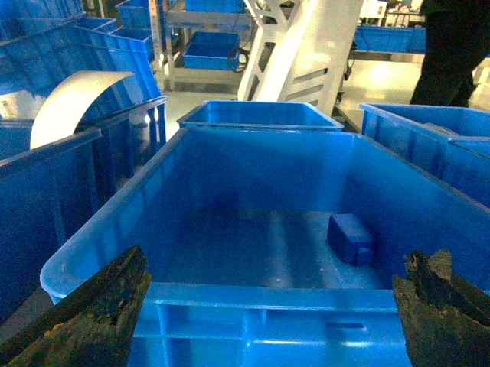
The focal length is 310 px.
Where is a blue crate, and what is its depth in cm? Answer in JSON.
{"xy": [295, 116], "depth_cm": 94.8}
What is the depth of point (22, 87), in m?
0.542
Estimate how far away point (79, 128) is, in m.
0.488
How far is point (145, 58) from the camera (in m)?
0.832
